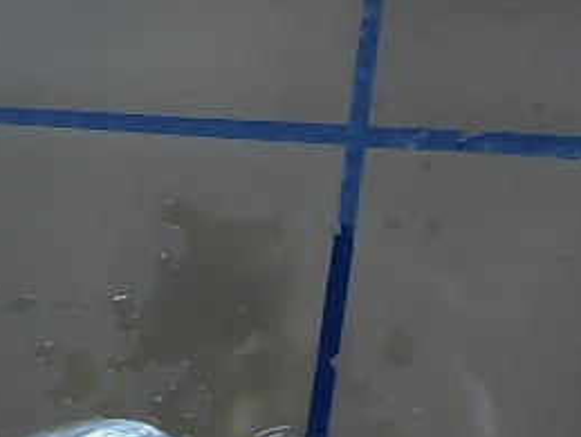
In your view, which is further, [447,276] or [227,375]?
[227,375]

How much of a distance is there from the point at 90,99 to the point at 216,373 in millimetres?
166

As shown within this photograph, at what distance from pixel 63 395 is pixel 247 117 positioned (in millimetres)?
168

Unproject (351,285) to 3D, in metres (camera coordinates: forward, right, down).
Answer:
(0.475, 0.027, 0.030)

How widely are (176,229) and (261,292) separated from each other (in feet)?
0.190

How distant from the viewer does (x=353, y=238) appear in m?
0.478

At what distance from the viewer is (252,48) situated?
0.518 metres

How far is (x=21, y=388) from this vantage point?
54.3 centimetres

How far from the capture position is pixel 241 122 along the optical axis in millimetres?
514

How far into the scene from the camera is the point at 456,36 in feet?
1.549

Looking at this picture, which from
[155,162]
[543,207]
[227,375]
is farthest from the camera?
[155,162]

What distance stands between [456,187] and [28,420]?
249mm

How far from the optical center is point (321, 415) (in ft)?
1.544

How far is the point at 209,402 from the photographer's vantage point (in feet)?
1.625

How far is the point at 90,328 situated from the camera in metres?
0.531

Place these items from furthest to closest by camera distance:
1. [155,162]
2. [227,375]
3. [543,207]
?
[155,162], [227,375], [543,207]

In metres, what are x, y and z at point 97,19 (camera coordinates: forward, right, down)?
(0.564, -0.107, -0.111)

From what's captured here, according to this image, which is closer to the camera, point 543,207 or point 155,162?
point 543,207

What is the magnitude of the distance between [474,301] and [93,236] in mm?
203

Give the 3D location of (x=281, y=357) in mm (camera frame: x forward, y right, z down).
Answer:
(483, -4, 63)

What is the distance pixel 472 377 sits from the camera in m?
0.445

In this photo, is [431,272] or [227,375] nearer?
[431,272]

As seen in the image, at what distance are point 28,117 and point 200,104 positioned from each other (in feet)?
0.369
